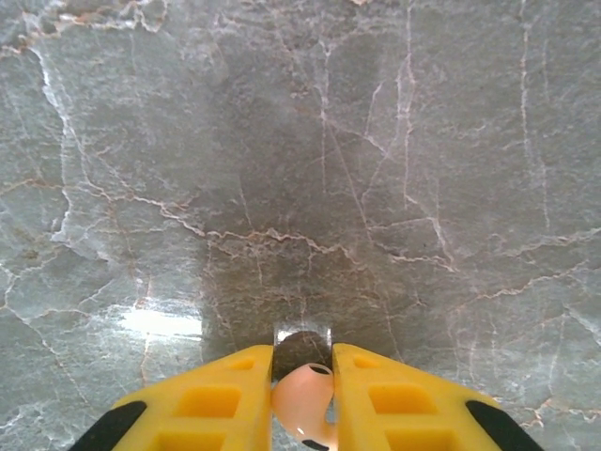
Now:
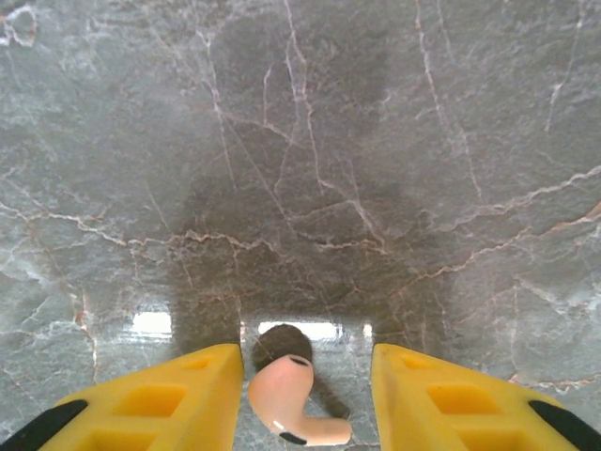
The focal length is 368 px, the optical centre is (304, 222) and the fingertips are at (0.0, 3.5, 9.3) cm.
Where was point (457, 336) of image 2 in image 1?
[503, 357]
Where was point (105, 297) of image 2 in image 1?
[171, 285]
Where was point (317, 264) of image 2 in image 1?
[387, 274]
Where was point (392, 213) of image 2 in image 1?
[466, 234]
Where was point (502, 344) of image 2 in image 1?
[543, 368]
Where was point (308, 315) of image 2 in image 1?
[368, 322]
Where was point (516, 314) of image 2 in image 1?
[561, 341]
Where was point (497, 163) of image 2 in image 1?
[568, 198]
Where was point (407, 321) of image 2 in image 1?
[459, 338]
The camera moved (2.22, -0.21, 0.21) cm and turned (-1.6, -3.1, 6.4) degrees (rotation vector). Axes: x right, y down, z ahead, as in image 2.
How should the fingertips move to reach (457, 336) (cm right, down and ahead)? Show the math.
In image 1: (503, 357)
Lens distortion: small
Corrected for the turn = (503, 357) rotated by (1.6, 3.1, -6.4) degrees = (541, 325)
Parallax in x = 541 - 457 = 84 px
Pixels from centre = 541 - 304 = 237 px
Depth = (focal length * move right - pixels from centre * move ahead) / parallax = (368 * 2.22 - 237 * 0.21) / 84 = (816.96 - 49.77) / 84 = 767.19 / 84 = 9.1 cm
Right of the camera = (x - centre x) * depth / focal length = (457 - 304) * 9.1 / 368 = 3.8 cm
Down from the camera = (y - centre y) * depth / focal length = (336 - 222) * 9.1 / 368 = 2.8 cm
From the fingertips = (right, down, depth) - fingertips = (3.8, 2.8, 9.1) - (0.0, 3.5, 9.3) = (3.8, -0.7, -0.2) cm
Is that point where the fingertips would close? maybe
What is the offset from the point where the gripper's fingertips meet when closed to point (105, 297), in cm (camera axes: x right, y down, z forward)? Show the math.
In image 1: (171, 285)
Lens distortion: small
Corrected for the turn = (171, 285) rotated by (1.6, 3.1, -6.4) degrees = (201, 286)
Parallax in x = 201 - 105 = 96 px
Pixels from centre = 201 - 304 = -103 px
Depth = (focal length * move right - pixels from centre * move ahead) / parallax = (368 * 2.22 - (-103) * 0.21) / 96 = (816.96 - (-21.63)) / 96 = 838.59 / 96 = 8.7 cm
Right of the camera = (x - centre x) * depth / focal length = (105 - 304) * 8.7 / 368 = -4.7 cm
Down from the camera = (y - centre y) * depth / focal length = (297 - 222) * 8.7 / 368 = 1.8 cm
From the fingertips = (right, down, depth) - fingertips = (-4.7, 1.8, 8.7) - (0.0, 3.5, 9.3) = (-4.7, -1.7, -0.6) cm
Is that point where the fingertips would close? no
